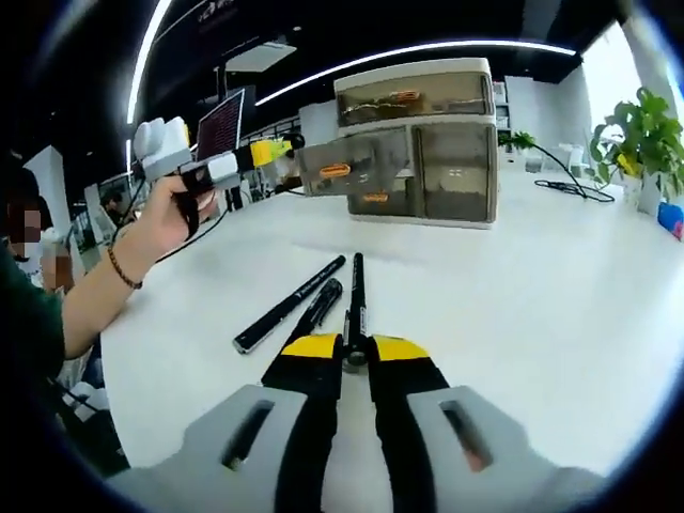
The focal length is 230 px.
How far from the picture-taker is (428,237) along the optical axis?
27.0 centimetres

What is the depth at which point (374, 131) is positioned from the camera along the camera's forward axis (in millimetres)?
296

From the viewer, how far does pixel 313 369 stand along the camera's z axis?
7.0 centimetres

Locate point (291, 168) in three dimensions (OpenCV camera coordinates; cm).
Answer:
(-61.8, -70.9, 217.6)

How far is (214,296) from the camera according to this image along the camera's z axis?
201mm

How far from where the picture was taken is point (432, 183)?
28.3 centimetres

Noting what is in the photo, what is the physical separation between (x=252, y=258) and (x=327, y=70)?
178.46 inches

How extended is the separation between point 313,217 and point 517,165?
279.1 centimetres

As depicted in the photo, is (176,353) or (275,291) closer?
(176,353)

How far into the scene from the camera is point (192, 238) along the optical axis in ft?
1.36

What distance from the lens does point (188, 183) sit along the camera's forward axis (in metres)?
0.19

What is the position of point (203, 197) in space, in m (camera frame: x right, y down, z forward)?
(-0.172, -0.047, 0.219)

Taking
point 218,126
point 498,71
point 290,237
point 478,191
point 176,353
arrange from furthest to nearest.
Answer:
point 498,71 > point 218,126 > point 290,237 > point 478,191 > point 176,353

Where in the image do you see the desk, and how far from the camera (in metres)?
[535,289], 0.140 metres

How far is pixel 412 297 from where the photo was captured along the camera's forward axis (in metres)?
0.17

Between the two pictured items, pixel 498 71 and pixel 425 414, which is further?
pixel 498 71

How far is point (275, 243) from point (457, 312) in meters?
0.27

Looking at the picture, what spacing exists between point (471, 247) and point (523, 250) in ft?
0.21
